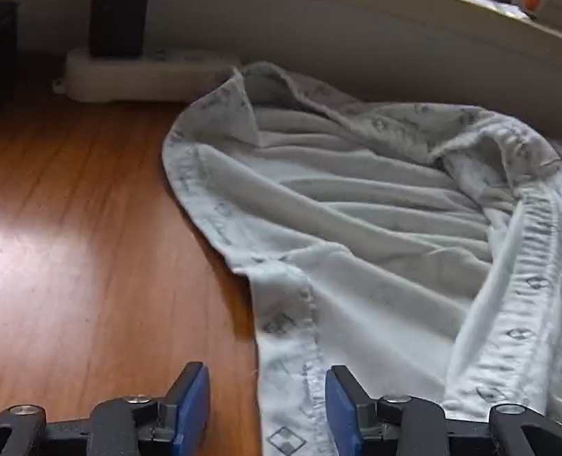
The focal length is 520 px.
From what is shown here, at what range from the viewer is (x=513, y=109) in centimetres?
46.4

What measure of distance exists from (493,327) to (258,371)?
106 mm

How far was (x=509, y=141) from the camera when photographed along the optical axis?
0.30 metres

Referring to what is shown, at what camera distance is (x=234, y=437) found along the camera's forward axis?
0.16 meters

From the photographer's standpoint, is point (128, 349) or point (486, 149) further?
point (486, 149)

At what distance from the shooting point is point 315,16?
393 mm

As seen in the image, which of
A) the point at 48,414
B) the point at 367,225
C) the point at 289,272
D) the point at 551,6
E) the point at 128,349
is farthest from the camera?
the point at 551,6

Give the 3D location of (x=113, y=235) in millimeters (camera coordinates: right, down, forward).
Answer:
(-76, 3, 229)

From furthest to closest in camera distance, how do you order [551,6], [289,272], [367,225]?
[551,6] → [367,225] → [289,272]

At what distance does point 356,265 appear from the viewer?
0.773ft

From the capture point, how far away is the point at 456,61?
1.414 feet

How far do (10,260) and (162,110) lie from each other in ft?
0.56

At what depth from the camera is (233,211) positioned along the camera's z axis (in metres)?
0.26

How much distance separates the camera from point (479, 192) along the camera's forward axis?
30.0 cm

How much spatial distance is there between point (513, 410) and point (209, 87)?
1.012ft

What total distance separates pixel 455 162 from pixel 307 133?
99 mm

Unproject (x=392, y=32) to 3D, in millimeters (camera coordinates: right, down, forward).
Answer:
(94, -164, 409)

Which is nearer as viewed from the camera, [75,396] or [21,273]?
[75,396]

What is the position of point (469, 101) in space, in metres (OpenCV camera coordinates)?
(0.176, -0.119, 0.454)

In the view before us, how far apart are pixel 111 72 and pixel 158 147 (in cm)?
7.6

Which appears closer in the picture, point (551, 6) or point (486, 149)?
point (486, 149)

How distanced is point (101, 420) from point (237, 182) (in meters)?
0.19

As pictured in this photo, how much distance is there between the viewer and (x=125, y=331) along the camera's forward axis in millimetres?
186
